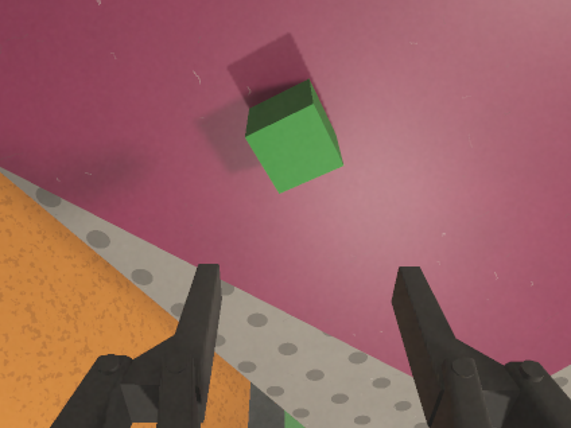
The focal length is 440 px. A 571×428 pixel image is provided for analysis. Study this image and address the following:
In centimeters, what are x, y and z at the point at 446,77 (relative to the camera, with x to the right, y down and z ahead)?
(8.3, -7.1, 23.3)

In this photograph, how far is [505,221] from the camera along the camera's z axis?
287 mm

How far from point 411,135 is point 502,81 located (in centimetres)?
5.2

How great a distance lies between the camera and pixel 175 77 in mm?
230

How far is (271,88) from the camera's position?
0.770 ft

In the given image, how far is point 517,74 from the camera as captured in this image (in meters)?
0.23

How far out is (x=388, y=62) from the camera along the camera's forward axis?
0.23m

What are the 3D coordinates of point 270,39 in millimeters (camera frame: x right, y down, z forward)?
(-8, -87, 221)

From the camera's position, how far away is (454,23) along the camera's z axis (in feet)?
0.71

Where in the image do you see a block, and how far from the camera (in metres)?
[292,137], 0.212 metres

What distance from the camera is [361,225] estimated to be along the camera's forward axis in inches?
11.31

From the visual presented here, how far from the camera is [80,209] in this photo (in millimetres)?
278
